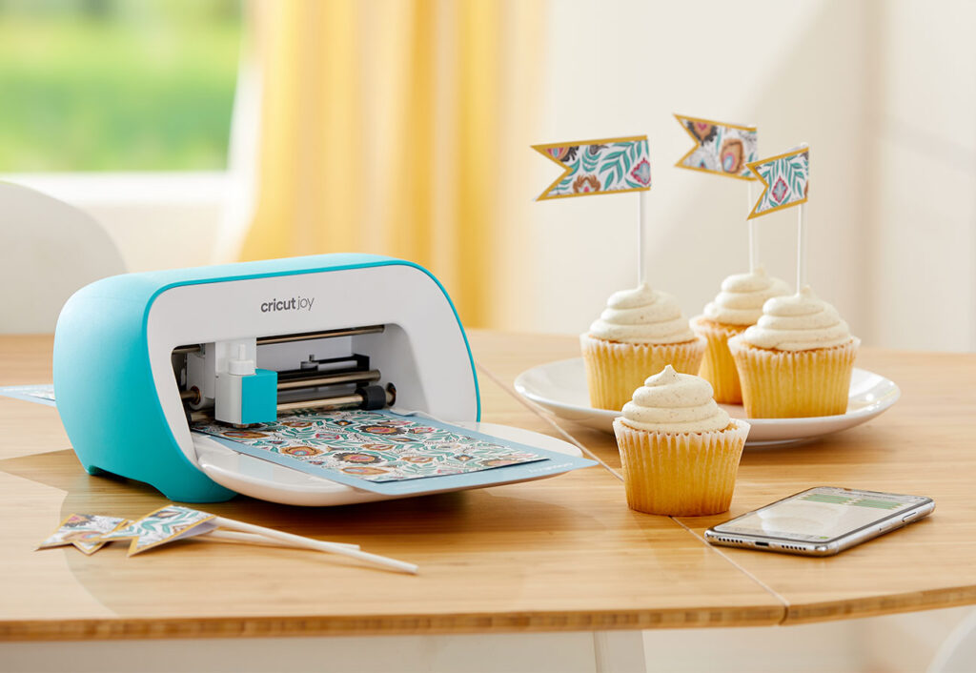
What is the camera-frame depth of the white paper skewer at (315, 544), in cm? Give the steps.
Opposite edges: (215, 527), (417, 567)
Physical span across the view: about 10.1 cm
Span in the image = sqrt((417 - 215)^2 + (567 - 527)^2) = 206 px
Focal length: about 2860 px
Depth = focal length * physical span / span in the image = 2860 * 10.1 / 206 = 140.2 cm
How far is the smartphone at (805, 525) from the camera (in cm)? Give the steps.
Opposite edges: (704, 537), (933, 502)
Physical span across the view: about 11.7 cm
Span in the image = sqrt((933 - 704)^2 + (537 - 502)^2) = 232 px
Depth = focal length * physical span / span in the image = 2860 * 11.7 / 232 = 144.2 cm
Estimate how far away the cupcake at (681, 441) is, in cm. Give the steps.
Opposite edges: (670, 365), (670, 516)
Physical span across the view: about 7.8 cm
Span in the image = 516 - 365 = 151 px
Depth = focal length * physical span / span in the image = 2860 * 7.8 / 151 = 147.7 cm
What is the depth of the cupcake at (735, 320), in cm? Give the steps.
Opposite edges: (772, 277), (718, 403)
Physical span across the view: about 8.2 cm
Span in the image = sqrt((772 - 718)^2 + (403 - 277)^2) = 137 px
Depth = focal length * physical span / span in the image = 2860 * 8.2 / 137 = 171.2 cm
